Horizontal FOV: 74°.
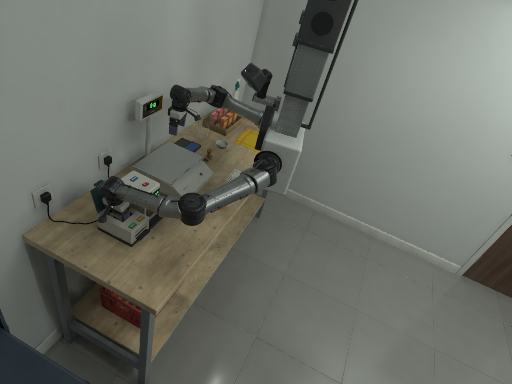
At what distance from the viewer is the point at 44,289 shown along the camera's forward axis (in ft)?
5.439

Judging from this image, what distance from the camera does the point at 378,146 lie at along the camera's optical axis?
286.3 centimetres

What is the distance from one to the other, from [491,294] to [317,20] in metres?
3.073

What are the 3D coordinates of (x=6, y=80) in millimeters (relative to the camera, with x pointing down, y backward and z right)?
(-346, -1052, -775)

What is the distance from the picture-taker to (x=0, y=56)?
1006 millimetres

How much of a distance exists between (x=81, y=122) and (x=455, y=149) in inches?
102.03

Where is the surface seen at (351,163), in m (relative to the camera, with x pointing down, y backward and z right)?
(-0.255, -3.035, 0.856)

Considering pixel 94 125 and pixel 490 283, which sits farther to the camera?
pixel 490 283

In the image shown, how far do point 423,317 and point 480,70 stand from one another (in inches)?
73.95

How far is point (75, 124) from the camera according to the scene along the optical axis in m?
1.390

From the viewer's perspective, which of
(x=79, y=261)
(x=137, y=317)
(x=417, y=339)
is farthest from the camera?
(x=417, y=339)

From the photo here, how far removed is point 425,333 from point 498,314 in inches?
33.83

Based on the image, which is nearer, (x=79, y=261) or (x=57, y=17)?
(x=57, y=17)

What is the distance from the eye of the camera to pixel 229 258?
2691mm

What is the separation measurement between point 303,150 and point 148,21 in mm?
1911

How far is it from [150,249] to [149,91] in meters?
0.832

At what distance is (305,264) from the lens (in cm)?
283.3

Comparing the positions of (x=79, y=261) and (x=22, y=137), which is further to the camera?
(x=79, y=261)

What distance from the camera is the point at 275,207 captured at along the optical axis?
331.7cm

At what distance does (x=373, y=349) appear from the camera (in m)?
2.367

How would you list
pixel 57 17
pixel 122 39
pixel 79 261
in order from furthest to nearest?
pixel 122 39, pixel 79 261, pixel 57 17

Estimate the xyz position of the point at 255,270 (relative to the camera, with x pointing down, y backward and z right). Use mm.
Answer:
(616, -2659, -4)

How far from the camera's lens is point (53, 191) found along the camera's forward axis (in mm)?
1435
